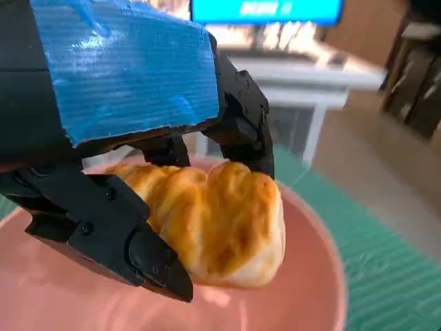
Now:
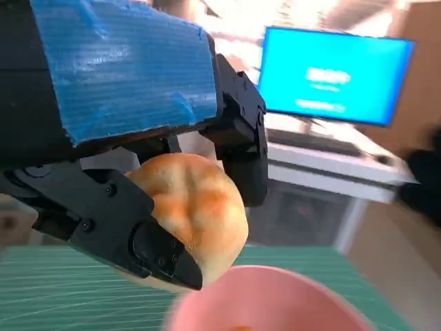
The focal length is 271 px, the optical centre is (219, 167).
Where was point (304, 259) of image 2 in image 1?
hidden
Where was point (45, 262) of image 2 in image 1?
out of view
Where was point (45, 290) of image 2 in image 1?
out of view
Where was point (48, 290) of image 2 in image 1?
out of view
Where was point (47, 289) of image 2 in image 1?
out of view
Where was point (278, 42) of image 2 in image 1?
out of view
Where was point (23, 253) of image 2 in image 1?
out of view
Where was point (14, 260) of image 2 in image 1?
out of view
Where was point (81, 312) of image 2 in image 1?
out of view
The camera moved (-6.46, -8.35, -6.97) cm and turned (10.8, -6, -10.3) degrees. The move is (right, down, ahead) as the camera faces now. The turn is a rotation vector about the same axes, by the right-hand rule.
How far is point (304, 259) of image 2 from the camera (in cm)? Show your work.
Same point in image 1: hidden, so can't triangulate
Depth by eye ≈ 50.5 cm
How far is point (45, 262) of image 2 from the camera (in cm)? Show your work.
Same point in image 1: out of view, so can't triangulate
Depth by eye ≈ 39.4 cm
